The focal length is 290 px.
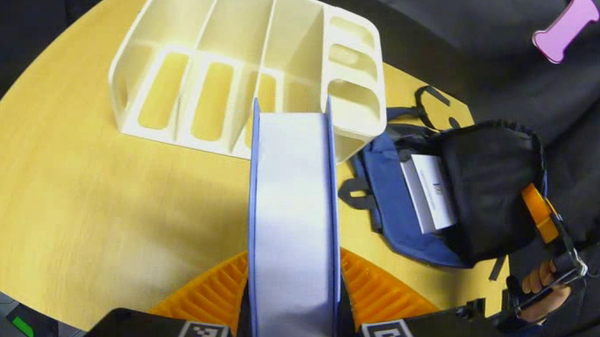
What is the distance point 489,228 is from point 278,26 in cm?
54.0

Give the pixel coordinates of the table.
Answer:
(81,212)

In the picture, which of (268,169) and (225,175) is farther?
(225,175)

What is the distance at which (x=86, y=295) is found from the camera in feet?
0.738

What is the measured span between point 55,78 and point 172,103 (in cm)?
23.5

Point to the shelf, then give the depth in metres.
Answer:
(223, 71), 0.450 metres

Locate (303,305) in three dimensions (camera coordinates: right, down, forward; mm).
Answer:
(2, 64, 102)

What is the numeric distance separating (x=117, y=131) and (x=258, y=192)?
321 mm

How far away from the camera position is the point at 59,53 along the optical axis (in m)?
0.324

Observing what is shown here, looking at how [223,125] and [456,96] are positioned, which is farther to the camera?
[456,96]

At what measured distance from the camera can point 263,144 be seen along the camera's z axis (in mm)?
126

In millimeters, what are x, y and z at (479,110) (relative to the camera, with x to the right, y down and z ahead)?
(632, -209, 817)

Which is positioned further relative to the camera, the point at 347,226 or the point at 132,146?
the point at 347,226

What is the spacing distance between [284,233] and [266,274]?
21mm

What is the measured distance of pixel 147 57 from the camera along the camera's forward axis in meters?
0.347

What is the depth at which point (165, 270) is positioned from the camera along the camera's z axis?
0.286 metres

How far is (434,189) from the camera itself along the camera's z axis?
19.27 inches

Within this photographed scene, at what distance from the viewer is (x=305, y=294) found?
0.103m

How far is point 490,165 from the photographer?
16.27 inches
